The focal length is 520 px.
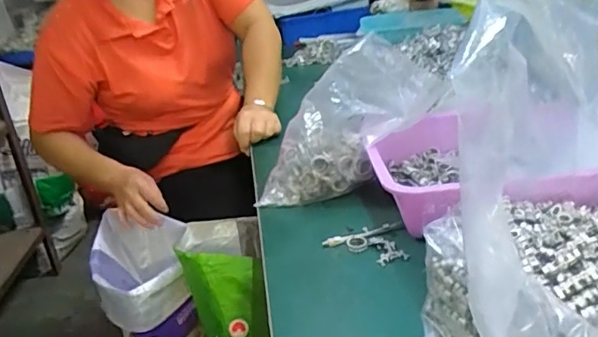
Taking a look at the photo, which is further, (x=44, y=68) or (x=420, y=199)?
(x=44, y=68)

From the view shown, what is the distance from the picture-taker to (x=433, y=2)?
1.522 m

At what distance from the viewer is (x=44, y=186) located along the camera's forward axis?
1748mm

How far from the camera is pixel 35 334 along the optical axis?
161.9 cm

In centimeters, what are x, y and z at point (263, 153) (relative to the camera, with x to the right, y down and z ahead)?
(-6.1, -2.5, 89.8)

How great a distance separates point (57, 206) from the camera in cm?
179.5

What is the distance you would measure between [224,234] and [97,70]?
0.377 metres

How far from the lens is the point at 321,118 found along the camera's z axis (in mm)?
699

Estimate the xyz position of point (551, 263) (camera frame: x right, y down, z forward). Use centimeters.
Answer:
(18.2, 6.8, 37.8)

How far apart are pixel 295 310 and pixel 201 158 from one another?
0.685 metres

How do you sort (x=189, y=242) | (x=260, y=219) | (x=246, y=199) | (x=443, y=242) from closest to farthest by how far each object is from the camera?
(x=443, y=242) < (x=260, y=219) < (x=189, y=242) < (x=246, y=199)

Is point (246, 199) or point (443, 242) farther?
point (246, 199)

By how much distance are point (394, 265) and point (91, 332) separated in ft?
4.193

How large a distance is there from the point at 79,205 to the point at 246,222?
4.173 feet

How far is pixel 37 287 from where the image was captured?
6.013ft

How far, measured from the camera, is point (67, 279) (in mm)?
1868

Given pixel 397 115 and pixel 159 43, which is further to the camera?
pixel 159 43

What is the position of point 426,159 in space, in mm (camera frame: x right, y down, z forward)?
(170, -12, 699)

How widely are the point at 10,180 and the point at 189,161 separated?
35.01 inches

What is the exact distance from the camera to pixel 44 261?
184.3 cm

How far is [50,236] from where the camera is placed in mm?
1807

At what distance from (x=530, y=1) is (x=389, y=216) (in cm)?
30.0

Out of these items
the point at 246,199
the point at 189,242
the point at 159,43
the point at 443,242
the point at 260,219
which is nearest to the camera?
the point at 443,242
